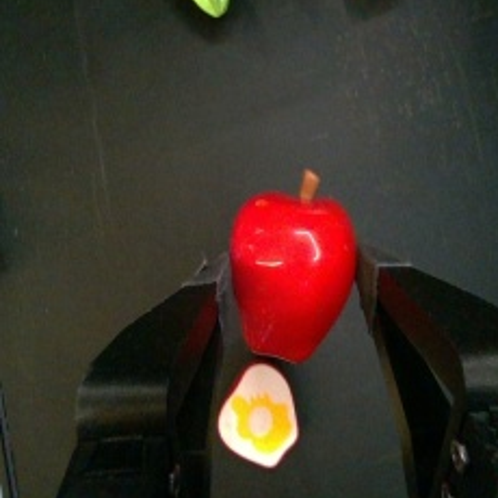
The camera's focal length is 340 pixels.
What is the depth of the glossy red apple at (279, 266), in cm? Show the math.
Real span ≈ 4.8 cm
Endpoints: (230, 266), (356, 266)
Span in the image = 356 − 230 = 126 px
Depth = focal length × real span / span in the image = 340 × 4.8 / 126 = 13.0 cm
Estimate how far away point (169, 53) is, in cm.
29.6
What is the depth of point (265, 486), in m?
0.27
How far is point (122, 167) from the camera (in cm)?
28.9
